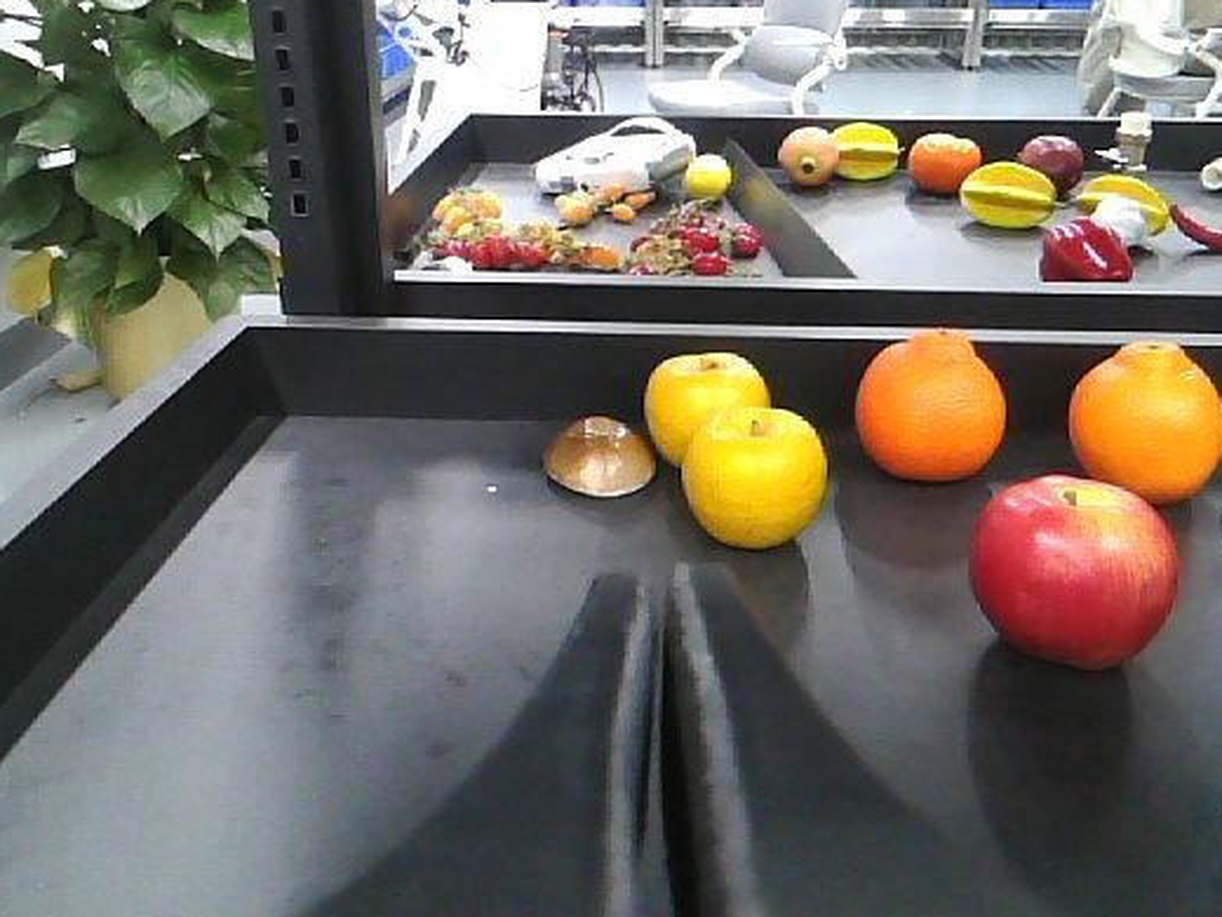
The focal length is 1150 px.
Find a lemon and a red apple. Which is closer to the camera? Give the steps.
Lemon: at (706, 177), depth ≈ 139.6 cm
Red apple: at (1072, 553), depth ≈ 53.9 cm
Depths: 53.9 < 139.6
Closer to the camera: red apple
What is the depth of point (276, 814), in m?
0.470
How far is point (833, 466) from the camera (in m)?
0.780
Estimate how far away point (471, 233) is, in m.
1.219
